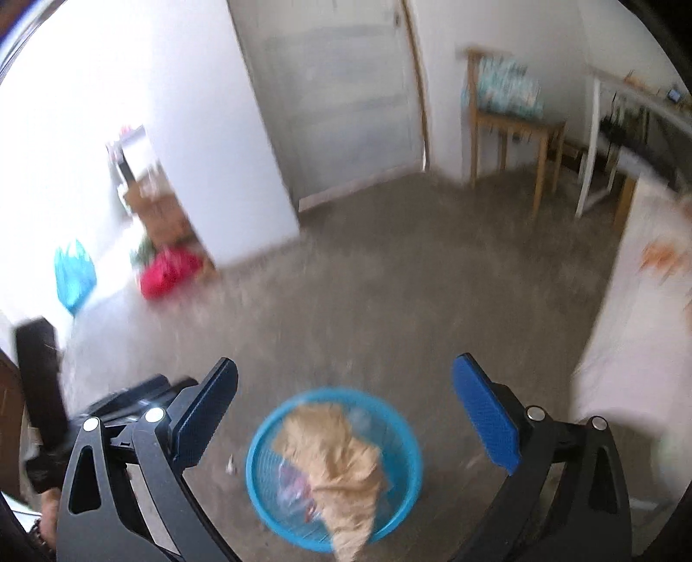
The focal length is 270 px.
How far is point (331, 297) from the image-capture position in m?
0.819

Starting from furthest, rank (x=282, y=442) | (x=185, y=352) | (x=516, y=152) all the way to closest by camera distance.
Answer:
(x=516, y=152)
(x=185, y=352)
(x=282, y=442)

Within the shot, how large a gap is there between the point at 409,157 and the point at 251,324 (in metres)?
1.200

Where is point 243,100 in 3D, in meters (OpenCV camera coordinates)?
(-0.334, -0.621, 0.689)

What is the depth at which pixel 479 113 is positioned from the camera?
0.817m

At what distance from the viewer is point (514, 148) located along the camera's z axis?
116.6cm

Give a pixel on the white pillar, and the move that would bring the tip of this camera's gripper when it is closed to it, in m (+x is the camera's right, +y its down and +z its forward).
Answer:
(225, 143), offset (-0.410, -0.533, 0.634)

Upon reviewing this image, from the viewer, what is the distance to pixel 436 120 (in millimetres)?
1122

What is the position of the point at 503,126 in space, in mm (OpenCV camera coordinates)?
(621, -622, 757)

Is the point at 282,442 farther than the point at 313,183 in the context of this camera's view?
No

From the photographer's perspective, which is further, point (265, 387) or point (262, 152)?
point (262, 152)

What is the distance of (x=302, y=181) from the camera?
1.222 meters

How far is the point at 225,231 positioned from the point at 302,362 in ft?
2.091

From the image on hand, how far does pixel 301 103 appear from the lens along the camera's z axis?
3.174ft

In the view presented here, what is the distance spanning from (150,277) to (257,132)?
77.7 cm

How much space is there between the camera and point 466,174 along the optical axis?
3.928 ft

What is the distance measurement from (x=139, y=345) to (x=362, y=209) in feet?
3.732

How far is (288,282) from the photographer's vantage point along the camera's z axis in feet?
2.972
